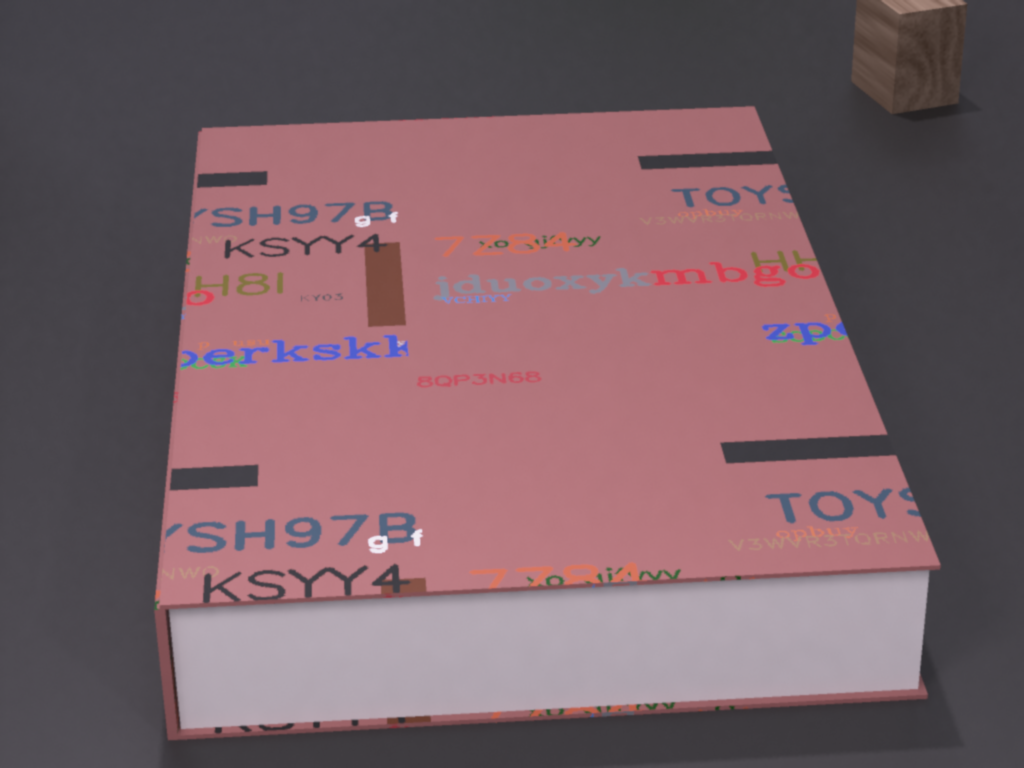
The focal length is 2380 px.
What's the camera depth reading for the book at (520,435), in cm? 49.6 cm
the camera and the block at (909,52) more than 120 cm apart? no
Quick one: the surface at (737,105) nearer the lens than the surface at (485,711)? no
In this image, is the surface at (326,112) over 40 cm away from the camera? yes
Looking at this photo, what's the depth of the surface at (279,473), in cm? 48.4 cm
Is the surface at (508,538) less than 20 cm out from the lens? no
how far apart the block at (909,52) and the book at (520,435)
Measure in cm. 26.3 cm
